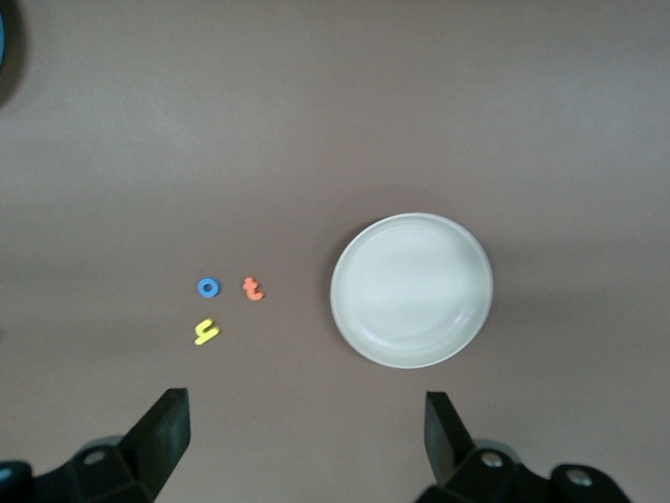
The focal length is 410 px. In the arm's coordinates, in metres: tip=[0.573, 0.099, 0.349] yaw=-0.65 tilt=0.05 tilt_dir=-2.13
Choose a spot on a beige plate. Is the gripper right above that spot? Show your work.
Beige plate: at (411, 291)
Going straight down, the gripper lands at: (324, 255)
Offset right in the picture: about 0.110 m
Offset up in the picture: about -0.048 m
Picture right, in the arm's axes = (cos(yaw), sin(yaw)) = (cos(-0.65), sin(-0.65)) = (0.796, -0.605)
Picture up, in the arm's axes = (-sin(yaw), cos(yaw)) = (0.605, 0.796)
Move = offset right * picture right + offset up * picture up = 0.110 * (0.796, -0.605) + (-0.048) * (0.605, 0.796) = (0.059, -0.105) m
New position = tip + move = (0.573, 0.099) + (0.059, -0.105) = (0.632, -0.006) m
Length of the move = sqrt(0.059^2 + (-0.105)^2) = 0.120 m
Lined up (within 0.02 m)? 0.120 >= 0.02, so no
